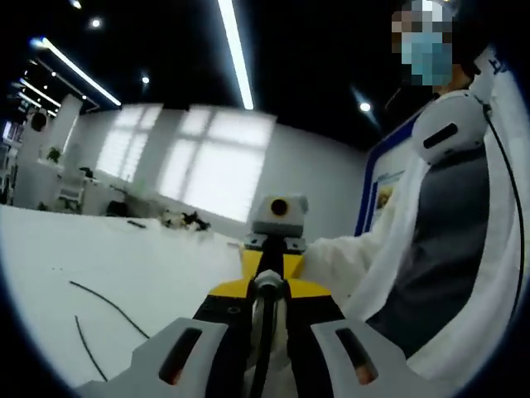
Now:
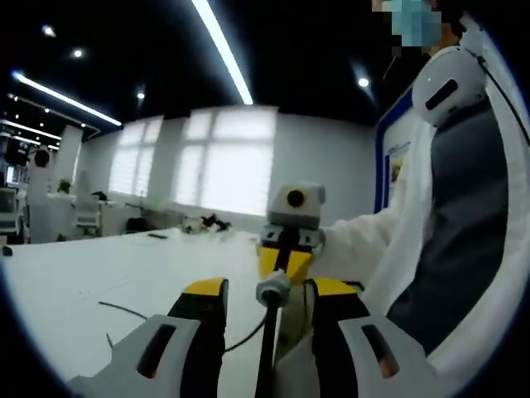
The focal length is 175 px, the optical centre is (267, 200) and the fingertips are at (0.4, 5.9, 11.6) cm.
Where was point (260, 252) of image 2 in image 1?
[243, 255]
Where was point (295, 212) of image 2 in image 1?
[278, 220]
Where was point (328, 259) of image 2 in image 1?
[308, 272]
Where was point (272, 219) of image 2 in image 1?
[256, 228]
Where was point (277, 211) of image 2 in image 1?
[261, 219]
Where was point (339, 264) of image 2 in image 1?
[319, 280]
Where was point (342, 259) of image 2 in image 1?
[322, 276]
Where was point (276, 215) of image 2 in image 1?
[259, 224]
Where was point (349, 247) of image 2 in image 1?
[329, 265]
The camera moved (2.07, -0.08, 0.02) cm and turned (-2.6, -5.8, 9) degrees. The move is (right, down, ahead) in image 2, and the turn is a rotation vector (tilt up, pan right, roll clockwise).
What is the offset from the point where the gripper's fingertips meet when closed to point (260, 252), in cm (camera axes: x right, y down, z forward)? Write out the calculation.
In image 1: (243, 255)
Lens distortion: small
With the camera's turn undone = (243, 255) rotated by (2.6, 5.8, -9) degrees = (269, 248)
Disparity in x = 269 - 260 = 9 px, too small to triangulate
Estimated depth ≈ 18.2 cm
Right of the camera ≈ -0.7 cm
Down from the camera ≈ 5.6 cm
From the fingertips = (right, down, depth) - fingertips = (-0.7, 5.6, 18.2) - (0.4, 5.9, 11.6) = (-1.1, -0.3, 6.6) cm
Is that point where the fingertips would close? no
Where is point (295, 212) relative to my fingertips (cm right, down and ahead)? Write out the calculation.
In image 1: (278, 220)
Lens distortion: small
With the camera's turn undone = (278, 220) rotated by (2.6, 5.8, -9) degrees = (298, 209)
Disparity in x = 298 - 295 = 3 px, too small to triangulate
Estimated depth ≈ 24.8 cm
Right of the camera = (x - centre x) × depth / focal length = (295 - 267) × 24.8 / 175 = 4.0 cm
Down from the camera = (y - centre y) × depth / focal length = (212 - 200) × 24.8 / 175 = 1.7 cm
From the fingertips = (right, down, depth) - fingertips = (4.0, 1.7, 24.8) - (0.4, 5.9, 11.6) = (3.6, -4.2, 13.2) cm
Is that point where the fingertips would close? no
